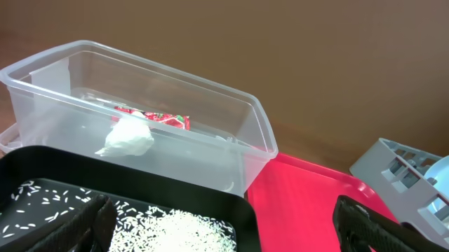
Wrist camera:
measured distance the white tissue at (130, 140) to the red snack wrapper at (183, 119) (m): 0.176
the white tissue at (130, 140) width (real) (m): 0.053
depth to the red snack wrapper at (183, 119) (m): 0.428
